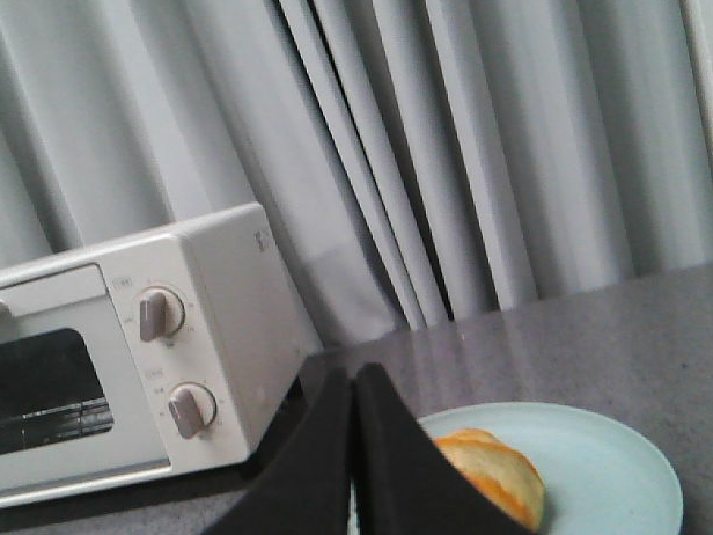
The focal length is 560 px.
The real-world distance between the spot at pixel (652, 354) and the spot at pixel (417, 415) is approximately 200 millimetres.
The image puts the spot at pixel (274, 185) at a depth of 721 millimetres.
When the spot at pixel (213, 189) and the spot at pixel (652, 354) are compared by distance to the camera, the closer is the spot at pixel (652, 354).
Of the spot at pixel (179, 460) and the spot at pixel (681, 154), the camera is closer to the spot at pixel (179, 460).
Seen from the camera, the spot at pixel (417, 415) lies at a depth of 479 millimetres.
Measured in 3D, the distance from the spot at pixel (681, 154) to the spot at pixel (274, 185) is 476 millimetres.
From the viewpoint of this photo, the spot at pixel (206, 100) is 700 millimetres away.
